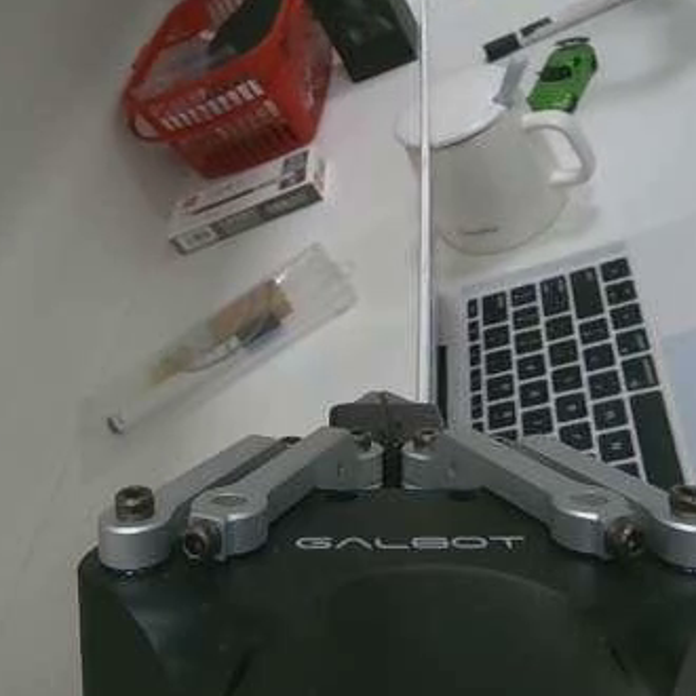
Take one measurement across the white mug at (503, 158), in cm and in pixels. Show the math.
Real size ≈ 10.0 cm
Opposite edges: (430, 161), (593, 155)
Size in the image = √((593 − 430)² + (161 − 155)²) = 163 px
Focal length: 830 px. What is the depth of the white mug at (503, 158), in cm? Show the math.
Distance from the camera = focal length × real size / size in the image = 830 × 10.0 / 163 = 50.9 cm
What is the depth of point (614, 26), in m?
0.691
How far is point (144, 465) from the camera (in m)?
0.565
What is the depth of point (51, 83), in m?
0.722
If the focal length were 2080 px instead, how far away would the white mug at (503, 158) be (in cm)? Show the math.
Distance from the camera = focal length × real size / size in the image = 2080 × 10.0 / 163 = 127.6 cm
